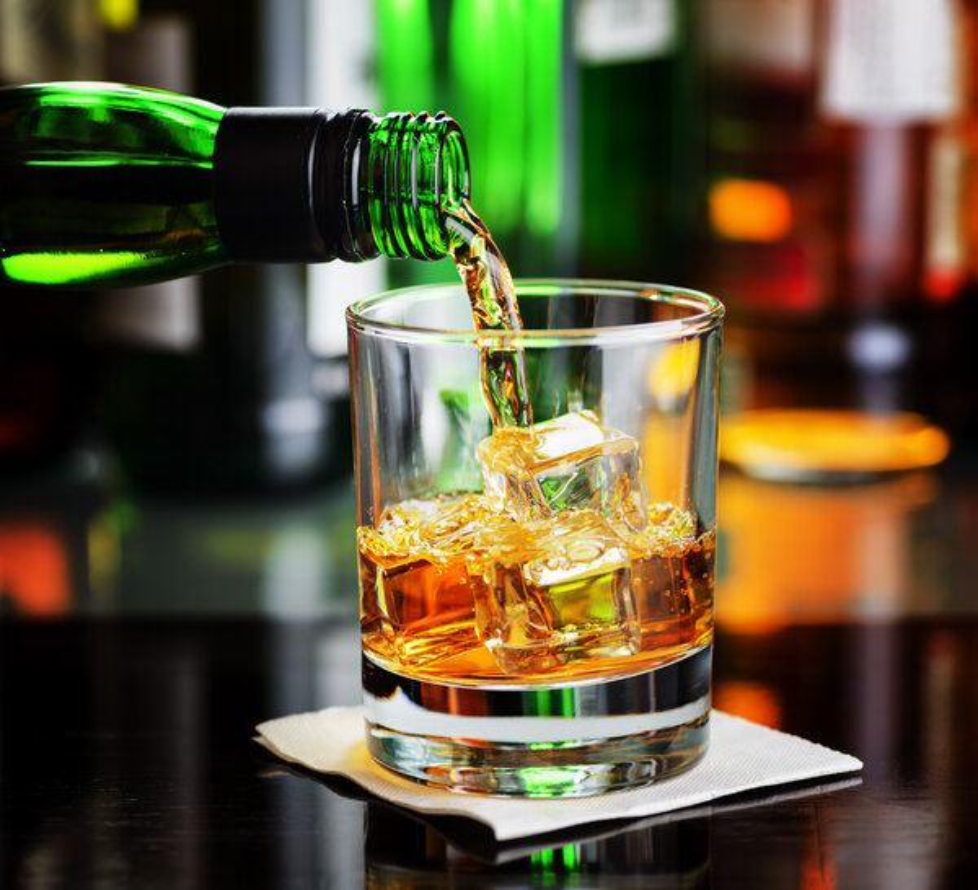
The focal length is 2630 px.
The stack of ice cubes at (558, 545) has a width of 3.1 cm.
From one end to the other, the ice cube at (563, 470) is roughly 3.5 cm.
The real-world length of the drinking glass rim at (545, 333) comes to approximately 8.2 cm.
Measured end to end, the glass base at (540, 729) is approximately 7.3 cm.
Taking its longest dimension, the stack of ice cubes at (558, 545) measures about 5.5 cm.
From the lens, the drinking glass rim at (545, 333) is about 54.8 cm away.
